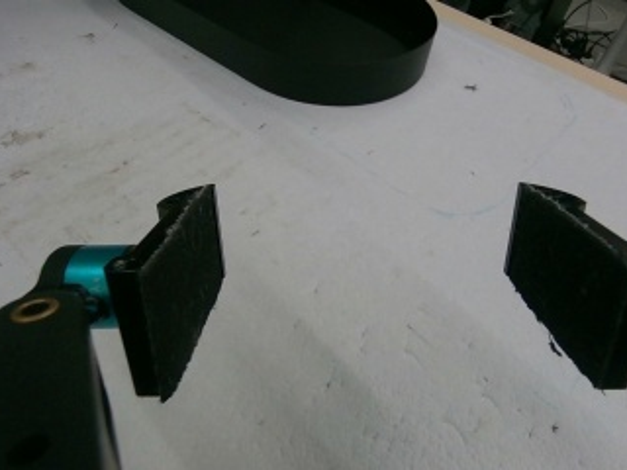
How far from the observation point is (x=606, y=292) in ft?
0.251

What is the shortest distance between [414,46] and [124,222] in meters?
0.246

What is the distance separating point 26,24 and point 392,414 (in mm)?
365

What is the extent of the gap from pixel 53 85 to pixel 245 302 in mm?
205

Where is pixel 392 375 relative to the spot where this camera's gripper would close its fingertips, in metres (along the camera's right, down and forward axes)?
(0.018, 0.048, 0.054)

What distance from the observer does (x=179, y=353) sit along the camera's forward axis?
0.086m

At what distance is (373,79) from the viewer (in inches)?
10.42

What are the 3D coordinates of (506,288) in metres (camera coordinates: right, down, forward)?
(0.090, 0.025, 0.194)

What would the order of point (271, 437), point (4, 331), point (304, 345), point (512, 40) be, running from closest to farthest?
point (4, 331) → point (271, 437) → point (304, 345) → point (512, 40)

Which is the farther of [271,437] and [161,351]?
[271,437]

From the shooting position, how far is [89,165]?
230 mm

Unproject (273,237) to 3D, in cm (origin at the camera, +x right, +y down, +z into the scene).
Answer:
(-1.9, 0.1, 20.5)

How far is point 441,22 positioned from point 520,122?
0.472ft

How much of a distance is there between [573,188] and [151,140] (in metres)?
0.243

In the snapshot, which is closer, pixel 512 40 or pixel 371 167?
pixel 371 167

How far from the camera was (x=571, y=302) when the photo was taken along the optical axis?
0.284 feet

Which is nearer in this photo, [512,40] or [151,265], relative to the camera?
[151,265]

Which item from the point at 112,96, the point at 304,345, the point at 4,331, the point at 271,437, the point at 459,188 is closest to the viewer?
the point at 4,331

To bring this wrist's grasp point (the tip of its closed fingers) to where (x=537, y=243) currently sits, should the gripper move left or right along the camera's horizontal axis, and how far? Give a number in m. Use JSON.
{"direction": "right", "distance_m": 0.039}

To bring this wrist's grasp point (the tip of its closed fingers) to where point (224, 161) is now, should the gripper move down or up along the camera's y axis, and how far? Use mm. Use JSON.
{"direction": "up", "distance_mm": 47}

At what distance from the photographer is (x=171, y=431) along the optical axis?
149mm

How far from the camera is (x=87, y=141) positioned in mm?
241

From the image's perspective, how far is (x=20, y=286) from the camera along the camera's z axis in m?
0.182

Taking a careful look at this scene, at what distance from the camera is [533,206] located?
0.326 feet

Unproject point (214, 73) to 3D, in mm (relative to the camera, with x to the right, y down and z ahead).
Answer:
(-67, -110, 293)

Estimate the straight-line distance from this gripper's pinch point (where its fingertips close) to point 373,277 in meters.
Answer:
0.084

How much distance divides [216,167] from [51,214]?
0.081 meters
